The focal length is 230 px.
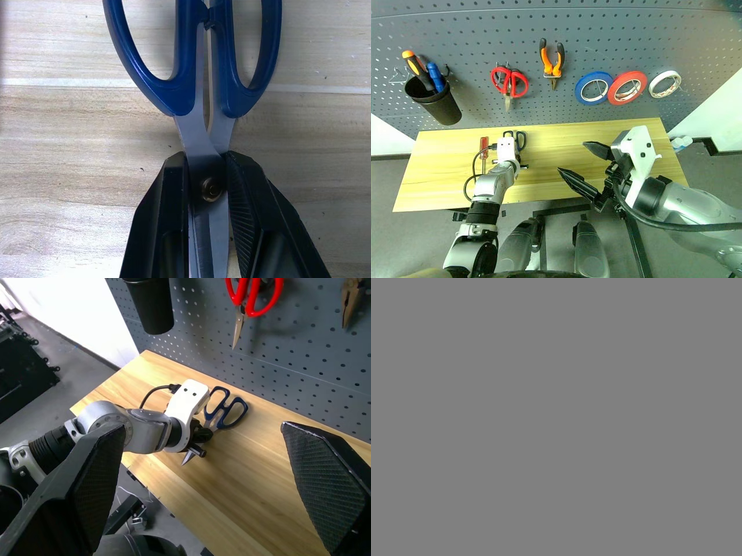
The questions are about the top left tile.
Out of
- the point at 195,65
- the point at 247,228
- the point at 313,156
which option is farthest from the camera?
the point at 313,156

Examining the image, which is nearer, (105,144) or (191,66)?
(191,66)

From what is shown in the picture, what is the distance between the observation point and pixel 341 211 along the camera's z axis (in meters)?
0.11

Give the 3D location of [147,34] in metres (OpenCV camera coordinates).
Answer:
(-0.020, -0.058, 0.123)

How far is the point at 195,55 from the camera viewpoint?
88 mm

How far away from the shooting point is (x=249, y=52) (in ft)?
0.39

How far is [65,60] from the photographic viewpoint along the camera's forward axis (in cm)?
12.1

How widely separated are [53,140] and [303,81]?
13.2 cm

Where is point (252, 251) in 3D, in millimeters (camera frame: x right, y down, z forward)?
(19, 31, 63)

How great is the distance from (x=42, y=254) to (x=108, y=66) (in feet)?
0.32

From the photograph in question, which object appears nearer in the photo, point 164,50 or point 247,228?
point 247,228

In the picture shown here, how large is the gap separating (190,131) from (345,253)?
93 mm

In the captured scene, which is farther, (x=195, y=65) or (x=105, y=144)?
(x=105, y=144)

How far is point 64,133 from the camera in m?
0.11

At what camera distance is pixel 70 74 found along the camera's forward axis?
4.69 inches

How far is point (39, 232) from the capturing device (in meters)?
0.10

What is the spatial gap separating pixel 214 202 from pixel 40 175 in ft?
0.28

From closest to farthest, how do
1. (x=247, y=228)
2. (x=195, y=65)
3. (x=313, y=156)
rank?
1. (x=247, y=228)
2. (x=195, y=65)
3. (x=313, y=156)

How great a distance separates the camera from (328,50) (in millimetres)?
123

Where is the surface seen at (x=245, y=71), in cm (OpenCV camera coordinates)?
(3.2, -3.6, 11.8)

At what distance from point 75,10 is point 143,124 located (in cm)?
7.6

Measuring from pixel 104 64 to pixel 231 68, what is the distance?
0.223ft

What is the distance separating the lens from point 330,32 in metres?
0.12
